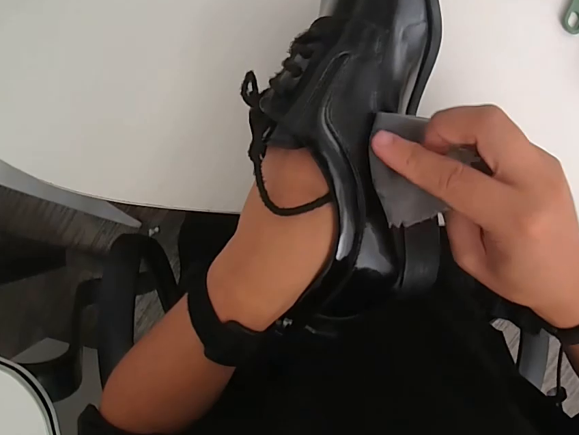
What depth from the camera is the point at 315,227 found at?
8.75 inches

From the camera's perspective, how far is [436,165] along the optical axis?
19.3 centimetres

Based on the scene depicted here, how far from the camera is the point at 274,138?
0.223 m

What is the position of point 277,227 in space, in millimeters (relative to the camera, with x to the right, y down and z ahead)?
(-7, 5, 225)

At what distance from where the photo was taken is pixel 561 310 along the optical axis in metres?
0.212

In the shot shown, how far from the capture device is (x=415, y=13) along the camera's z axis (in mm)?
219

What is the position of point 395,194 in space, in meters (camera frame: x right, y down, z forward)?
(0.054, -0.012, 0.209)

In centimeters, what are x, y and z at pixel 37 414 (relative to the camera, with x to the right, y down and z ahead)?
(-26.2, 19.7, 33.1)

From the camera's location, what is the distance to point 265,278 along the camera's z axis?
229 mm

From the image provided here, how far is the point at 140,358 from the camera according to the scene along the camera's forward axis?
0.270 meters

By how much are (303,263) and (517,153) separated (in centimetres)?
12.5

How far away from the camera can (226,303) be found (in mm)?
235

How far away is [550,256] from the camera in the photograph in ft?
0.591
